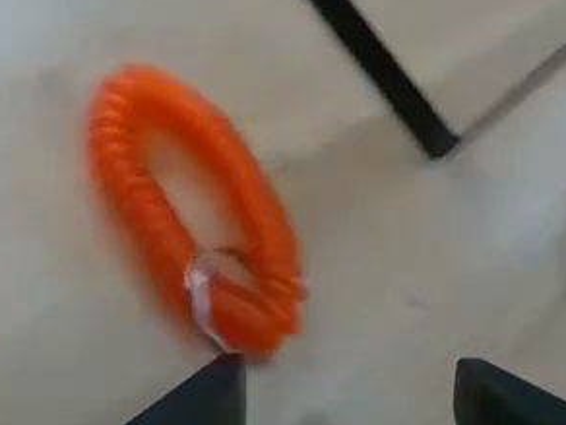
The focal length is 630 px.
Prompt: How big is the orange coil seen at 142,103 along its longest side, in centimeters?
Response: 6.4cm

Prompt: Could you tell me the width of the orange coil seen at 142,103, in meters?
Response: 0.029m

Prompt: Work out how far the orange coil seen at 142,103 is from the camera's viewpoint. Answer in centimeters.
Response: 12.7cm

